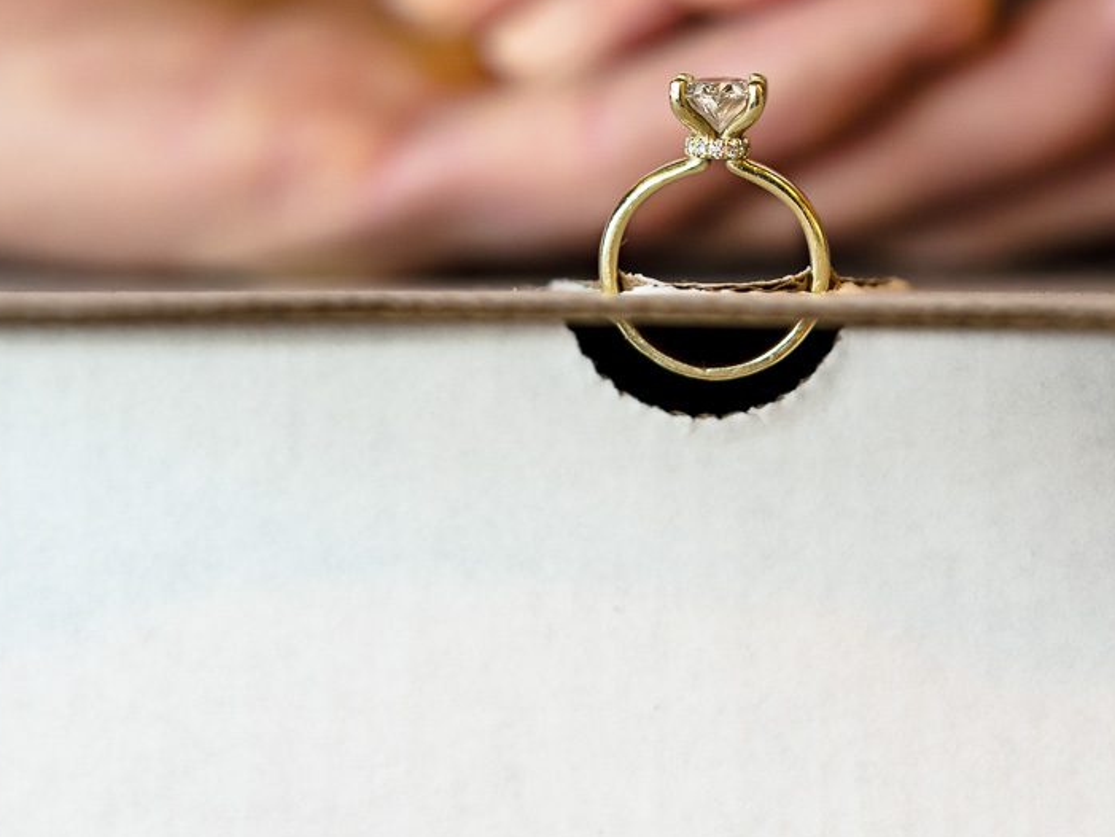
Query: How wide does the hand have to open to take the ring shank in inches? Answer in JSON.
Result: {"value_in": 0.8}
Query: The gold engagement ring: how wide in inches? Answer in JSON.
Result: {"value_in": 0.7}
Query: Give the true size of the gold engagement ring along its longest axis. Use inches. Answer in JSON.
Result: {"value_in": 1.1}
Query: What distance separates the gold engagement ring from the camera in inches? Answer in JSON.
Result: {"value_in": 13.1}
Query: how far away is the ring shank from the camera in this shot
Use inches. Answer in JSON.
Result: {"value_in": 13.3}
